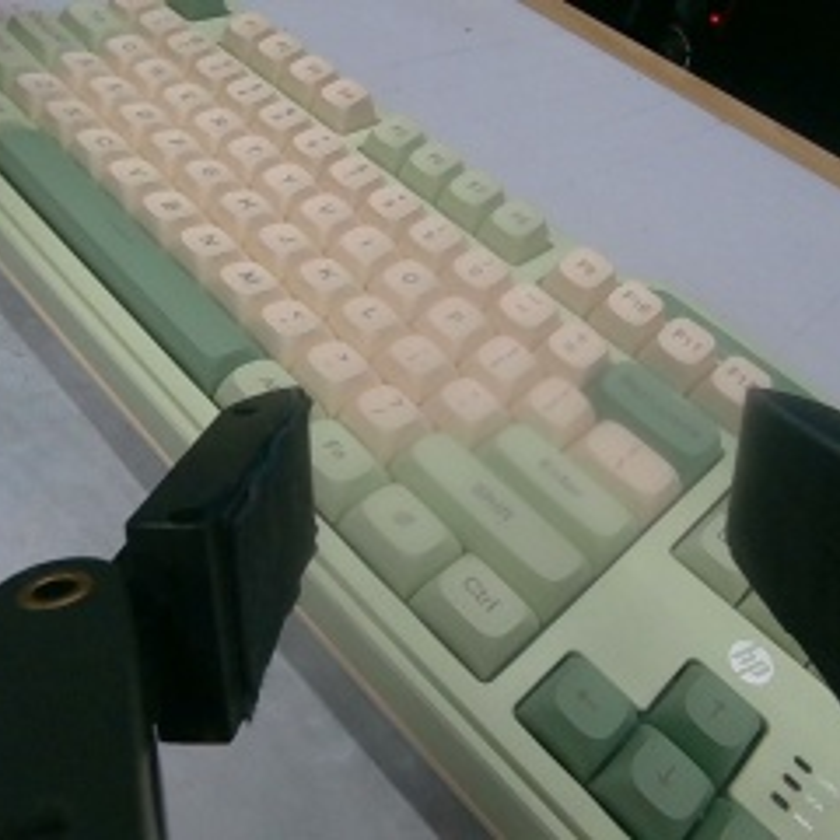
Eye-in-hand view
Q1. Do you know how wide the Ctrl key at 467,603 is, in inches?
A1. 0.8 inches

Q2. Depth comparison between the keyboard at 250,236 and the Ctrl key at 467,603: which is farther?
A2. The keyboard

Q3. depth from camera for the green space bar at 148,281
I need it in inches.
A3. 7.7 inches

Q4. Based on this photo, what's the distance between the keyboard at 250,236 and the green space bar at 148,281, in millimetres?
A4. 37 millimetres

